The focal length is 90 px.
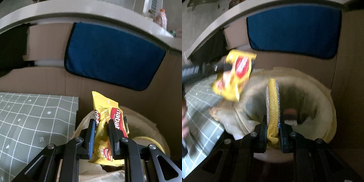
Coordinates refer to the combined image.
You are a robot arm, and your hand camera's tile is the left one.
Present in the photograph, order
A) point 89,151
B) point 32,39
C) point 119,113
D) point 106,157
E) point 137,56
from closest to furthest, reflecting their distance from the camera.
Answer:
point 89,151, point 106,157, point 119,113, point 32,39, point 137,56

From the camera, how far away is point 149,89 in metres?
0.37

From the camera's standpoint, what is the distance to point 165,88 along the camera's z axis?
1.015 ft

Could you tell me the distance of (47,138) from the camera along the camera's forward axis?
0.19 meters

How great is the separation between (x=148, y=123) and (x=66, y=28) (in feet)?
1.29

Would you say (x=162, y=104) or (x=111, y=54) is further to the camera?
(x=162, y=104)

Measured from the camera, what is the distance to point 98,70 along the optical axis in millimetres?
308

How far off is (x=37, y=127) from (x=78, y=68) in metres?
0.22

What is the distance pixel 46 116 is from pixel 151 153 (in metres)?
0.28

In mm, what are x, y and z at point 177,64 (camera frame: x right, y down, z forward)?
(345, -119, 238)

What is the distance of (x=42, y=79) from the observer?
0.31 meters

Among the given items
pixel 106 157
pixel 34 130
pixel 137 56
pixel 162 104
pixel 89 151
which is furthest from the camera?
pixel 162 104

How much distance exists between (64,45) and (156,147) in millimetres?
316

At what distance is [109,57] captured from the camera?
0.29 meters

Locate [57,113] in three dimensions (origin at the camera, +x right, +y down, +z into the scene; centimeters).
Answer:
(-10.7, 7.0, 27.0)

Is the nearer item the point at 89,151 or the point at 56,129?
the point at 89,151

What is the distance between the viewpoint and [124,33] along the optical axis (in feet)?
0.80

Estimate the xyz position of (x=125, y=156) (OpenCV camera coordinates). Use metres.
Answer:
(0.027, 0.054, 0.058)

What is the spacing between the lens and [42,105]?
287 mm

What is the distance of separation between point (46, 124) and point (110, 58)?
282 mm

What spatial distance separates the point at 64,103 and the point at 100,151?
0.818 ft

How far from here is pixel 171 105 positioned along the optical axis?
0.874 feet

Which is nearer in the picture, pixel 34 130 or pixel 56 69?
pixel 34 130
